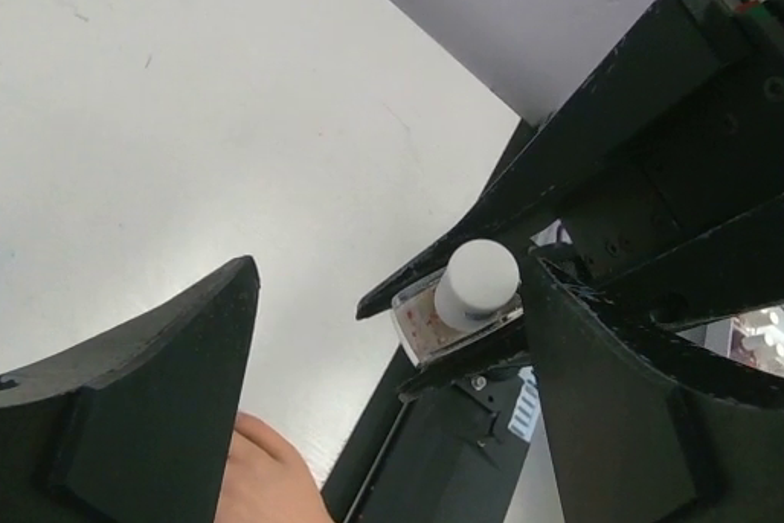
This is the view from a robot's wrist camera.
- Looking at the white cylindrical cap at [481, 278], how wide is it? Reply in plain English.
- The white cylindrical cap at [481, 278]: about 1.5cm.
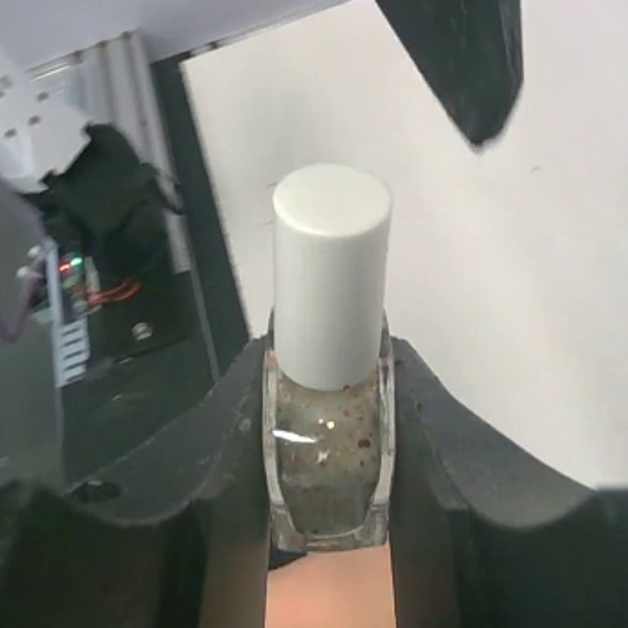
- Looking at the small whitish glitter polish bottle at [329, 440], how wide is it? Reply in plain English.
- The small whitish glitter polish bottle at [329, 440]: about 2.2cm.
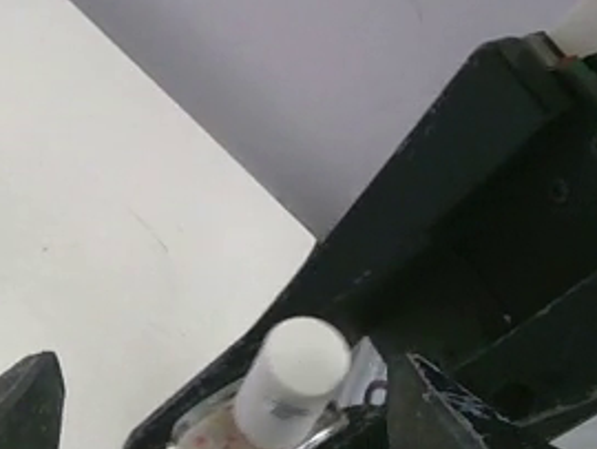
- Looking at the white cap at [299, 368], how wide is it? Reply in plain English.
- The white cap at [299, 368]: about 1.4cm.
